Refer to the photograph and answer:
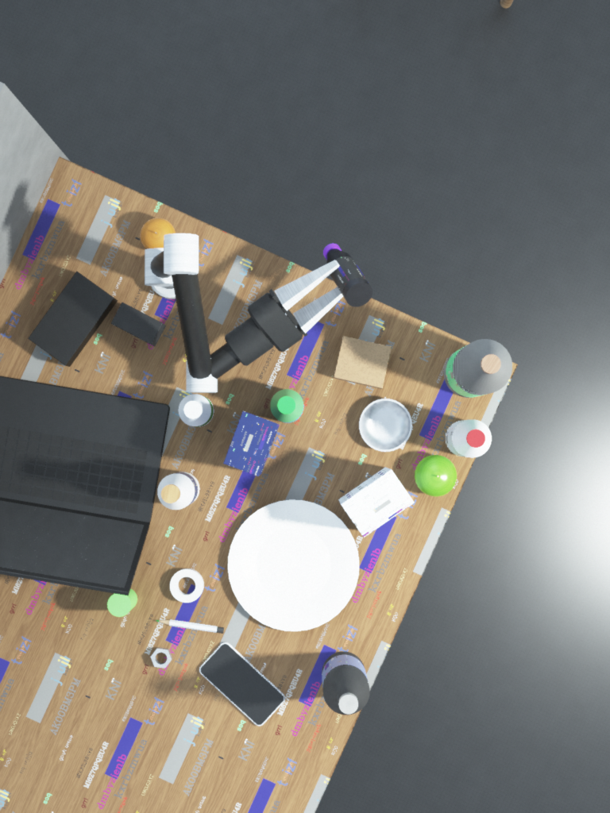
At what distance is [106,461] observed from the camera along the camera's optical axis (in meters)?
2.557

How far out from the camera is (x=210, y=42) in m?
3.485

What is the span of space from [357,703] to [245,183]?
1583 mm

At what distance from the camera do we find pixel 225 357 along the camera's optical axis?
2.460 m

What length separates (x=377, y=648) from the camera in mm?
2563

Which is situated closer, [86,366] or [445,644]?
[86,366]

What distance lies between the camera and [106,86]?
3.483 meters

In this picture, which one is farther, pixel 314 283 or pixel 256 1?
pixel 256 1

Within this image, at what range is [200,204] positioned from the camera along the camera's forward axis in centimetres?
347.7

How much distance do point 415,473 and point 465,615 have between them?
1.018 meters

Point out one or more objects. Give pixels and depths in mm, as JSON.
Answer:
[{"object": "box", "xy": [72, 319], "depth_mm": 2526}]

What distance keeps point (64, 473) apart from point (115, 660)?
340 mm

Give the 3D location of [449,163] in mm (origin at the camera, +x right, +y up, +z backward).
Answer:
(342, 578, -3479)

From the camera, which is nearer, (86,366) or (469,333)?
(86,366)

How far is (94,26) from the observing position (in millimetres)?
3486

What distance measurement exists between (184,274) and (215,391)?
306 mm

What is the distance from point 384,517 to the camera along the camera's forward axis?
2.389 m

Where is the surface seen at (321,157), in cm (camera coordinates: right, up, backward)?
(3.9, 59.1, -347.9)
